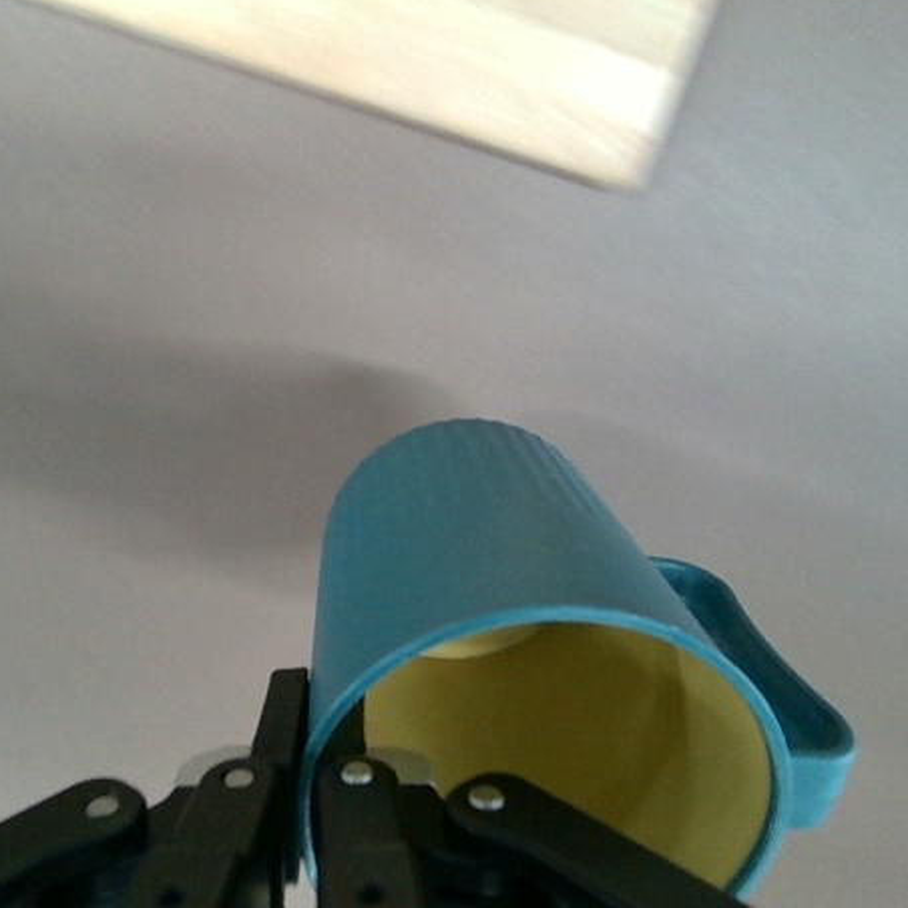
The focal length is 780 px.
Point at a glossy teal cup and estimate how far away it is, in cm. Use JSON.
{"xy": [677, 746], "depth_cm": 15.2}
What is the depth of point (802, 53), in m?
0.245
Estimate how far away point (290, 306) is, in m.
0.272
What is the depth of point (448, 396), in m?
0.281
